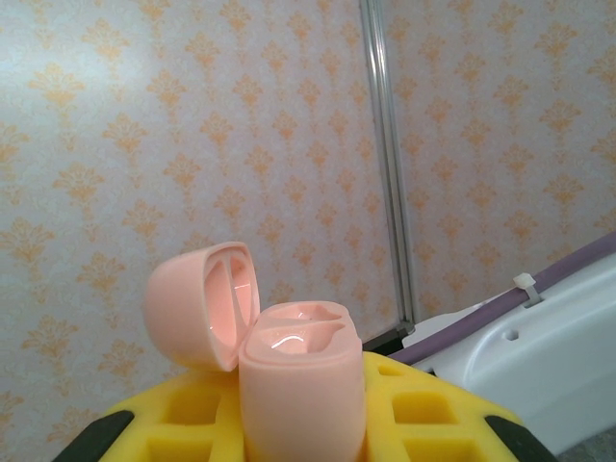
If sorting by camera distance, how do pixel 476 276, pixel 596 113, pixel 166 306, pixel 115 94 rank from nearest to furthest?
pixel 166 306 < pixel 115 94 < pixel 596 113 < pixel 476 276

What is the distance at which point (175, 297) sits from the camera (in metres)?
0.062

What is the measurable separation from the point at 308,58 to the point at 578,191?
0.539 meters

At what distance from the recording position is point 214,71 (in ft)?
2.011

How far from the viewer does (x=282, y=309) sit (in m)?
0.082

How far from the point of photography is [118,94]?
521 millimetres

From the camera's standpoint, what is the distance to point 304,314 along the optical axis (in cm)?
8.1

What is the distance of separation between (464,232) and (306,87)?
44.1cm

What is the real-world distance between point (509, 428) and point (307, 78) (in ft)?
2.489

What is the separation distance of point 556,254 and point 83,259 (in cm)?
76.4

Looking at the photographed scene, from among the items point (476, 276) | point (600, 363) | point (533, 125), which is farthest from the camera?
point (476, 276)

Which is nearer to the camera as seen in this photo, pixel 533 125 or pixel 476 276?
pixel 533 125

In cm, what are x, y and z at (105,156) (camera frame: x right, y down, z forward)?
(-26.9, -10.3, 51.2)

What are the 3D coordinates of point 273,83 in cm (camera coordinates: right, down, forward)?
(-5.4, -27.1, 68.9)

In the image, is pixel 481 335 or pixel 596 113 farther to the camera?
pixel 596 113

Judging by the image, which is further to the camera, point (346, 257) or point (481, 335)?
point (346, 257)

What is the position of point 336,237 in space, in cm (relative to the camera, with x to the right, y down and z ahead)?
(6.9, 1.1, 79.7)

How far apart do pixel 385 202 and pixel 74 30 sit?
0.667 meters

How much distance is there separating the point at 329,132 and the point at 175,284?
752 millimetres

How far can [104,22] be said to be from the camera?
1.666 feet

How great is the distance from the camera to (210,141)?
61.1cm

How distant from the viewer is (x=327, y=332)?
0.071 meters

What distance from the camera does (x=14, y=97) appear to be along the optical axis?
44.7 centimetres
